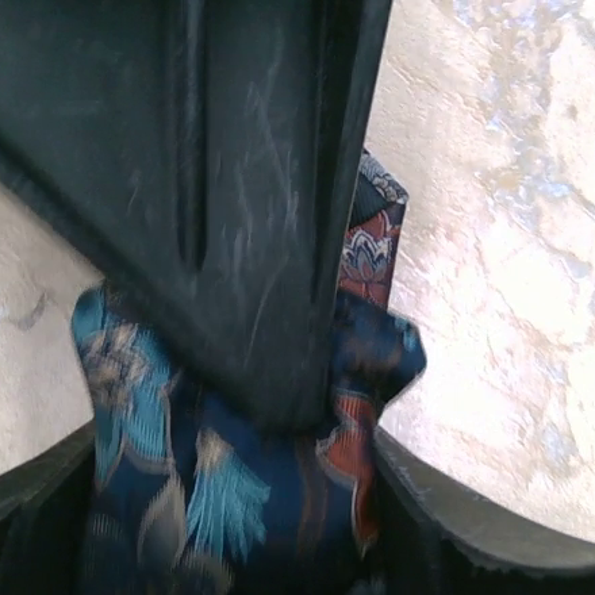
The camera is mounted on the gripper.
How far would the fingers have to move in a straight line to touch the dark navy floral fabric necktie? (in meters) Roughly is fine.

It's 0.05 m.

